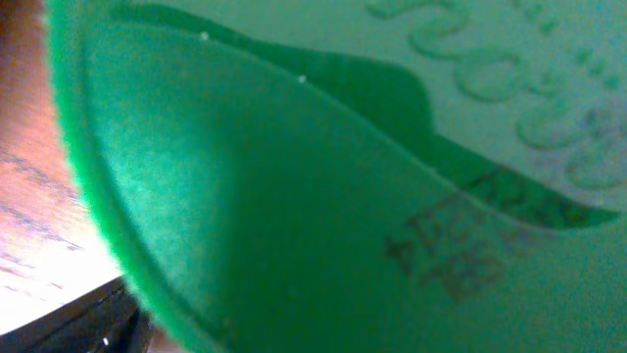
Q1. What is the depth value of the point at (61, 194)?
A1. 98 mm.

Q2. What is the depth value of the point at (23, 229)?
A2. 96 mm.

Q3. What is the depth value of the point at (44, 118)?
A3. 98 mm.

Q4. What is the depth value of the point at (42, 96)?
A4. 98 mm.

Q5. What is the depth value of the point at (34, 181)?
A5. 97 mm.

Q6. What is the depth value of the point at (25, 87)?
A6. 98 mm.

